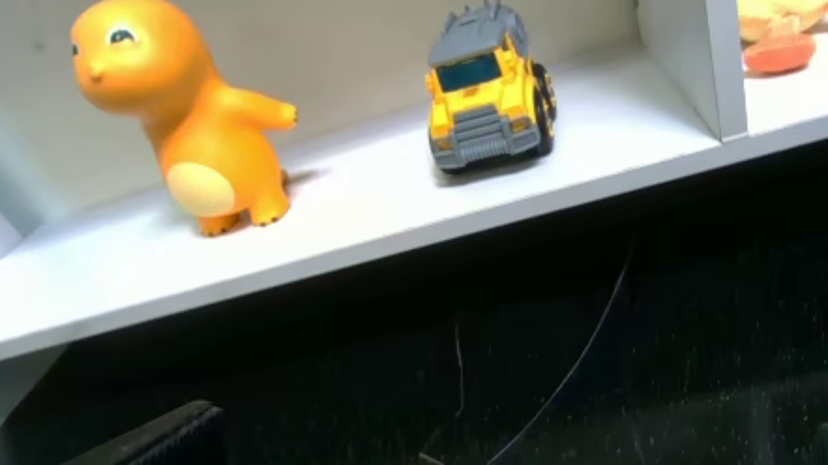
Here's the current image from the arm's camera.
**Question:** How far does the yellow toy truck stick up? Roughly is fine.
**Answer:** 0.07 m

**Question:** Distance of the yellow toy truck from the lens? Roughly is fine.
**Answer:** 0.30 m

